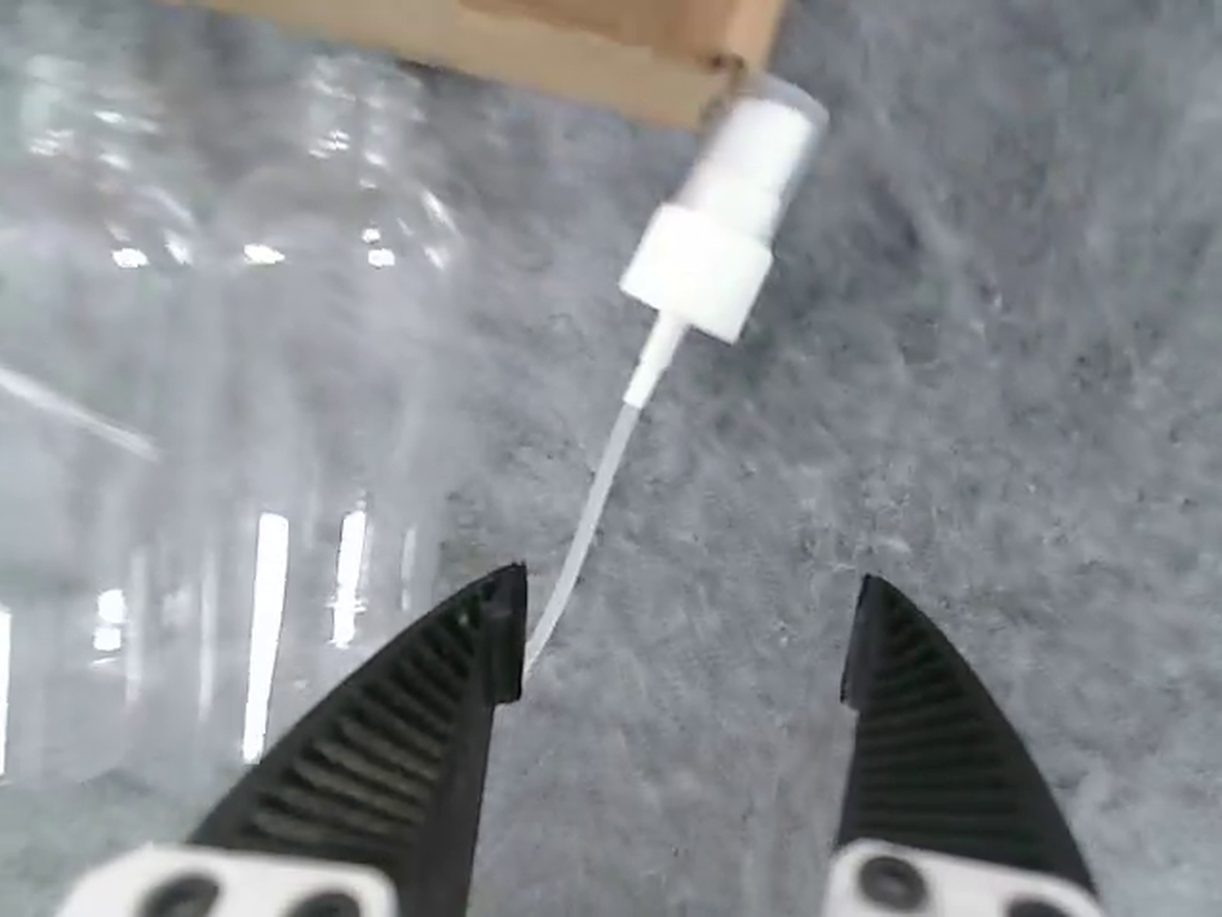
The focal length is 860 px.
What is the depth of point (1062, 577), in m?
0.176
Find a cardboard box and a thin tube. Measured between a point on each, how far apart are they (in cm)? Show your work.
Cardboard box: pixel (659, 62), depth ≈ 11.3 cm
Thin tube: pixel (625, 421), depth ≈ 16.7 cm
Difference in the image plane ≈ 4.5 cm
Depth difference = 16.7 − 11.3 = 5.4 cm
Total distance = √(difference in the image plane² + depth difference²) = √(4.5² + 5.4²) = 7.0 cm
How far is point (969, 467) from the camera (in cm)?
16.9
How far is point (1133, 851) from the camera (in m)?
0.192
